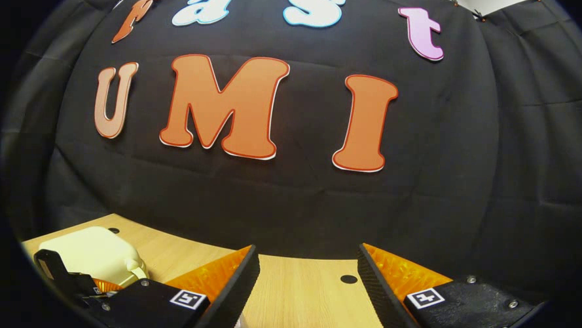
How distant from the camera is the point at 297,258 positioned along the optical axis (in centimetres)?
66.0

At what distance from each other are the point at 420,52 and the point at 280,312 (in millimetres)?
940

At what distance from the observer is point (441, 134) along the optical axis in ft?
1.811

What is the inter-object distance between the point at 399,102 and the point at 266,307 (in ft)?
2.385

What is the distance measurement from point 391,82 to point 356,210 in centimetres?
44.5

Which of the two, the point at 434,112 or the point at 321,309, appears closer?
the point at 321,309

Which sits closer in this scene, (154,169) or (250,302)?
(250,302)

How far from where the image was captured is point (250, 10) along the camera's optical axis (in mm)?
499

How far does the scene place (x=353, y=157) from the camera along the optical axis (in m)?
0.564

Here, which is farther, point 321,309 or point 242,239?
point 242,239

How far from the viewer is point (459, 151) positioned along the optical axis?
556 mm

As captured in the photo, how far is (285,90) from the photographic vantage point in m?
0.531

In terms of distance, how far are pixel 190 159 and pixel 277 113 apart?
0.947 ft

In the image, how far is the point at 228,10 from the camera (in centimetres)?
49.9

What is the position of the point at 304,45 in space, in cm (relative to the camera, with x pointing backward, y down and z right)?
(-51.4, -37.9, 3.1)

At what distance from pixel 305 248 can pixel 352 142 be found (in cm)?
41.1

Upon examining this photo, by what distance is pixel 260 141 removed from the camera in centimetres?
54.9

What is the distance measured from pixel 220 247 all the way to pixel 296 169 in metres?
0.424

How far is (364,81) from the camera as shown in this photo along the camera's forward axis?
1.736 feet

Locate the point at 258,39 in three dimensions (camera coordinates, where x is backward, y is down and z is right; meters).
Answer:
(-0.513, -0.405, -0.101)

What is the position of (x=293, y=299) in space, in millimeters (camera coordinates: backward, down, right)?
(-444, 397, -1)
